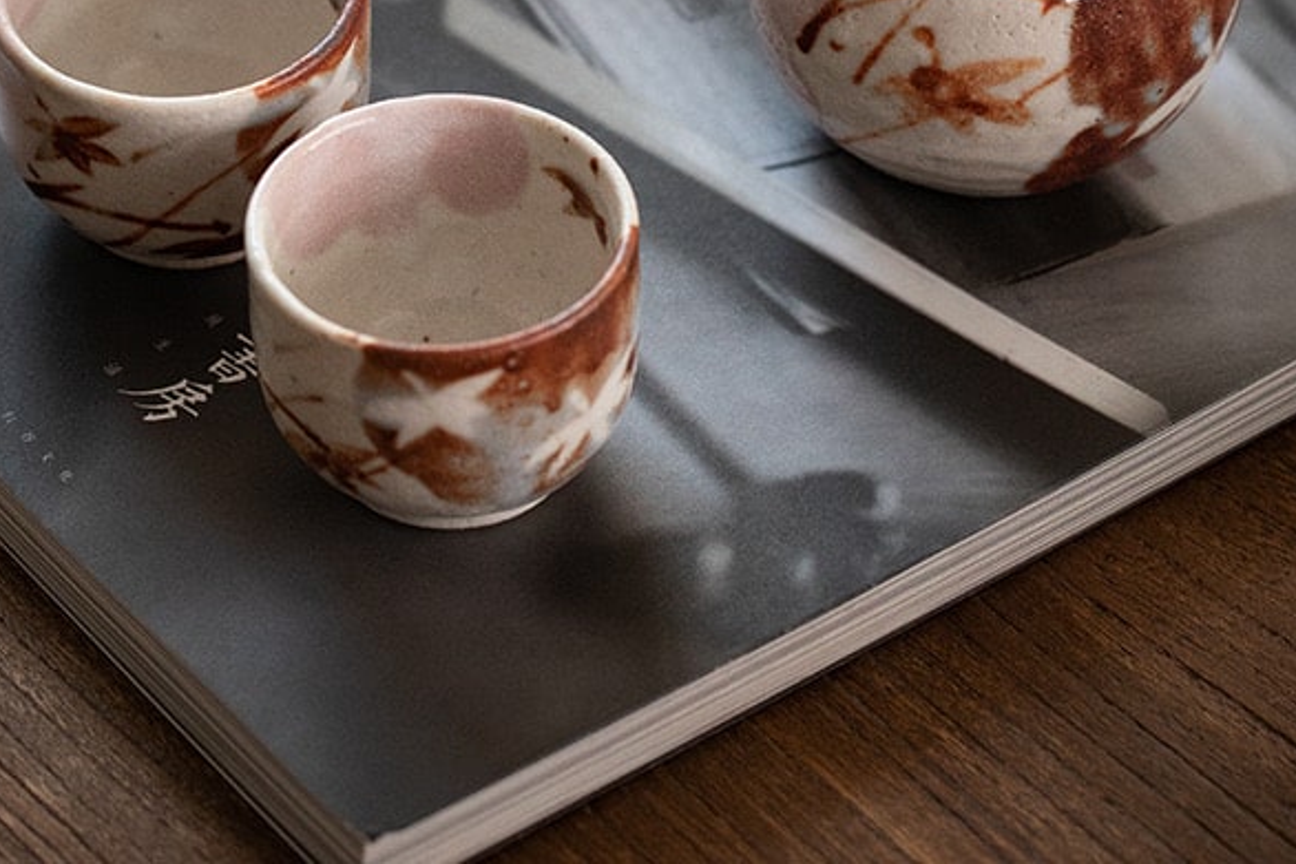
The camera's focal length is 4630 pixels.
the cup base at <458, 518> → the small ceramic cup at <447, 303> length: 3.9 cm
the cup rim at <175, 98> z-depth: 75.1 cm
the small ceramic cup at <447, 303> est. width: 6.0 cm
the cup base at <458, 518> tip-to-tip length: 2.9 cm
